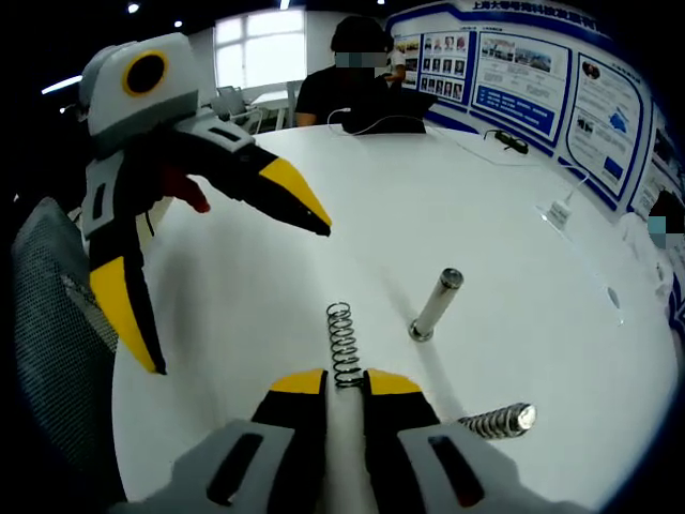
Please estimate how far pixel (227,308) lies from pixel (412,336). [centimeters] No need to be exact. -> Just about 13 cm.
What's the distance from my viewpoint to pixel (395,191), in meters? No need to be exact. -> Looks like 0.27 m.
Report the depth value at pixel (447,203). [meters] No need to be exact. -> Close to 0.25 m.
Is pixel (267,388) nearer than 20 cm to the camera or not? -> Yes.
